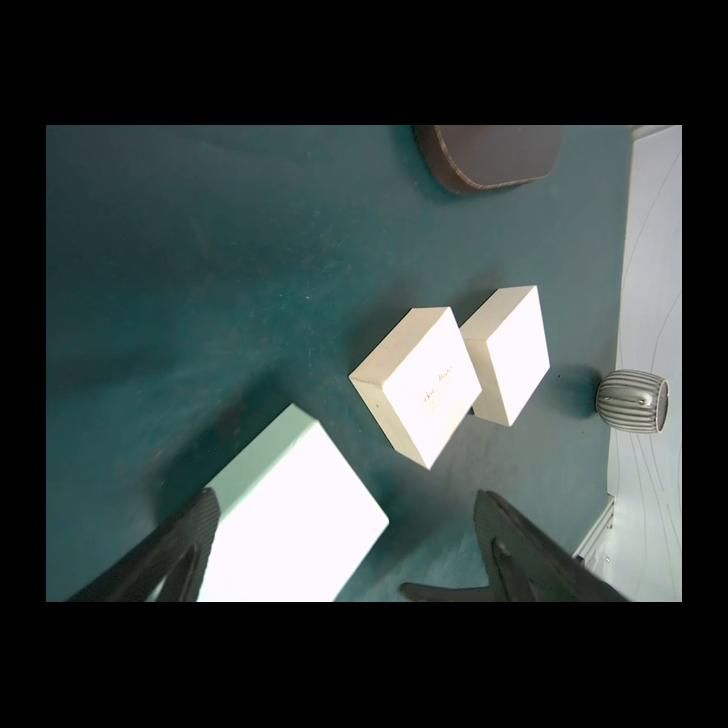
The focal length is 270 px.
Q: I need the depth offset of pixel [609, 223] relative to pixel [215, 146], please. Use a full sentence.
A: The distance from the camera to pixel [609, 223] exceeds that to pixel [215, 146] by 339 mm.
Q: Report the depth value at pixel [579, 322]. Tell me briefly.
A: The depth of pixel [579, 322] is 435 mm.
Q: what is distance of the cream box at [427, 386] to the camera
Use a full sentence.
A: From the lens, the cream box at [427, 386] is about 186 mm away.
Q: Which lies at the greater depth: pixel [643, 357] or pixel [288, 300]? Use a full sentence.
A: Between pixel [643, 357] and pixel [288, 300], the greater distance from the camera belongs to pixel [643, 357].
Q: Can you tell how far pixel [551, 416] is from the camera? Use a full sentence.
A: From where the picture was taken, pixel [551, 416] is about 411 mm away.
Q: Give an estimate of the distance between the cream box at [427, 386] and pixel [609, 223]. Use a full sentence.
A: The 3D distance between the cream box at [427, 386] and pixel [609, 223] comes to 517 mm.
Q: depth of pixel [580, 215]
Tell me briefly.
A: The camera's distance to pixel [580, 215] comes out to 394 mm.
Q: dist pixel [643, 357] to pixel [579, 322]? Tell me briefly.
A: As the crow flies, pixel [643, 357] to pixel [579, 322] is 279 mm.
